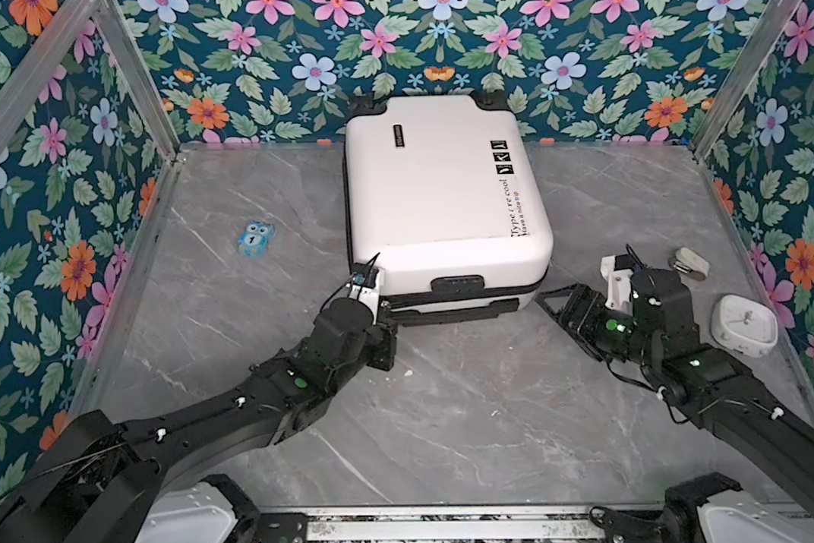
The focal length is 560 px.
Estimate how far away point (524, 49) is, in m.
1.082
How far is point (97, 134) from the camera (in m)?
1.014
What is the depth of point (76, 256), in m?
0.955
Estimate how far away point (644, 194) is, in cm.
114.7
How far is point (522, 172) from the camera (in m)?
0.917
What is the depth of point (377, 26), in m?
1.042
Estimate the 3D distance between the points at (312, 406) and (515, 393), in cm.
38.8
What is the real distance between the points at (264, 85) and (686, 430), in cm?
97.0
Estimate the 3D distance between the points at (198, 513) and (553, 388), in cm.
54.4
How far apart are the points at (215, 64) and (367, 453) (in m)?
0.766
